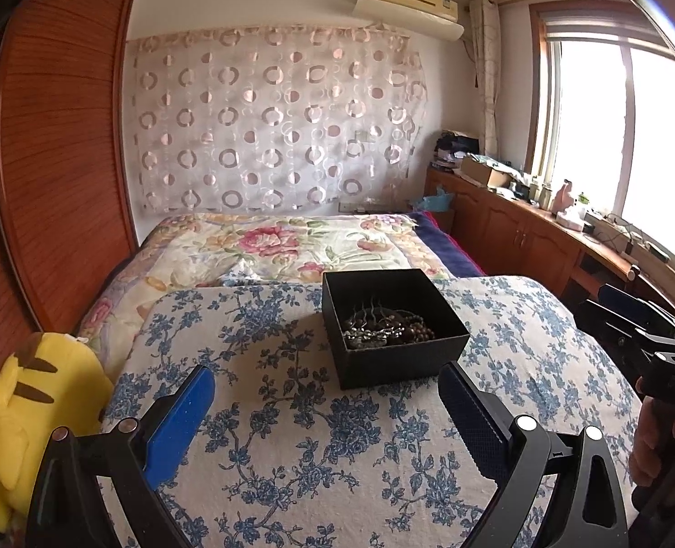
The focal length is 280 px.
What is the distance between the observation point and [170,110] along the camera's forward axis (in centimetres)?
150.7

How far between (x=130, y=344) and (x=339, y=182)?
1.90 meters

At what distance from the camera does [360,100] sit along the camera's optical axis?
180.9cm

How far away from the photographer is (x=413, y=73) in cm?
175.0

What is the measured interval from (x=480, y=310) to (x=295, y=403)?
0.975 ft

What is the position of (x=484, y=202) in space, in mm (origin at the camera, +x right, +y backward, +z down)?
(967, -1615, -475)

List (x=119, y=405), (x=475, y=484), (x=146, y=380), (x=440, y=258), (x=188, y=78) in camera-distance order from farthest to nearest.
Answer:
(x=188, y=78)
(x=440, y=258)
(x=146, y=380)
(x=119, y=405)
(x=475, y=484)

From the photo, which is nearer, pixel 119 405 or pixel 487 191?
pixel 119 405

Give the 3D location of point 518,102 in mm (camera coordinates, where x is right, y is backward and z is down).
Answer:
(1374, -1488, -1315)

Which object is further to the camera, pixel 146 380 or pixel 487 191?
pixel 487 191

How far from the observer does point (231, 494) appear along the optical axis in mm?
151

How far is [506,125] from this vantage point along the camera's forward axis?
1679mm

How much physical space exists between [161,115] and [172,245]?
129.9 centimetres

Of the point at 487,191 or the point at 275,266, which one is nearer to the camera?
the point at 275,266

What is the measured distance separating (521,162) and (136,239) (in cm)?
250.5

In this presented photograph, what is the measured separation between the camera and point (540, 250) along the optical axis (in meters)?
1.22

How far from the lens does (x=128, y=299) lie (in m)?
0.64

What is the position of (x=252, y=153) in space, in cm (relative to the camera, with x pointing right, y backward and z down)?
(-61.2, -185.4, -89.4)

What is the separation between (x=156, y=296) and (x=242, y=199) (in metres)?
1.47

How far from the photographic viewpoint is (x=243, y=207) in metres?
2.04

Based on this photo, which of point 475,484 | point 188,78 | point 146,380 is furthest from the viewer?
point 188,78

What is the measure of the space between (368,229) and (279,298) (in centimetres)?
106.0

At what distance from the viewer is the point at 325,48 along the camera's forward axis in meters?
1.55
